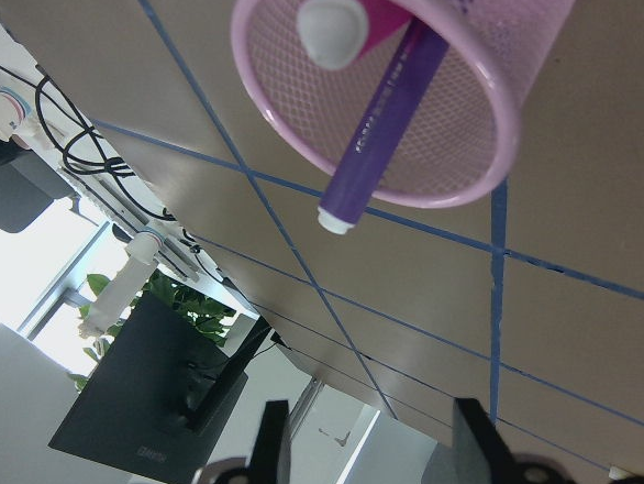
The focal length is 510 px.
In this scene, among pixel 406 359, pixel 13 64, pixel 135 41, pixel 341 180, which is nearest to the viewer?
pixel 341 180

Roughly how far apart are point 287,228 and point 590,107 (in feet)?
1.197

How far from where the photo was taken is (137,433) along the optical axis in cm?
108.7

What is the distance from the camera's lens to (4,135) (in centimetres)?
89.4

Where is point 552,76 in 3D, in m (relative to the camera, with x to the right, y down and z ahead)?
(0.102, -0.073, 0.224)

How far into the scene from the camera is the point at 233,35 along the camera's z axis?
150 mm

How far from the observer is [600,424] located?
0.553m

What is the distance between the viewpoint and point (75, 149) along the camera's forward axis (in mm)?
881

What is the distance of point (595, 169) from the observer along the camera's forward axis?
10.07 inches

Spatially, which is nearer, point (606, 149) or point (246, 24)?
point (246, 24)

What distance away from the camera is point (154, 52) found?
0.389 m

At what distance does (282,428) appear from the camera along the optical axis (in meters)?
0.136

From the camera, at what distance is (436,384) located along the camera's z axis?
780 millimetres

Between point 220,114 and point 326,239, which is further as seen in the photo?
point 326,239

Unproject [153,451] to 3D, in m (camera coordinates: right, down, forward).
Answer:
(-0.375, 0.466, 1.138)

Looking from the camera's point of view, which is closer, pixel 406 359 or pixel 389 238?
pixel 389 238

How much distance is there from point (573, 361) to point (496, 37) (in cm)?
36.0

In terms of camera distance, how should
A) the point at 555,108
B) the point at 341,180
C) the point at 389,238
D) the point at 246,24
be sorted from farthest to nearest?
the point at 389,238
the point at 555,108
the point at 341,180
the point at 246,24

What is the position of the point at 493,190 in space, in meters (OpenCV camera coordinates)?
(0.106, -0.032, 0.314)

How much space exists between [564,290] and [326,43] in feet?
1.032

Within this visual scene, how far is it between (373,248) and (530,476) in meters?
0.375

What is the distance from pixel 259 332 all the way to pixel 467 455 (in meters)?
1.072

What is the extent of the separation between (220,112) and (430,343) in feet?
1.257
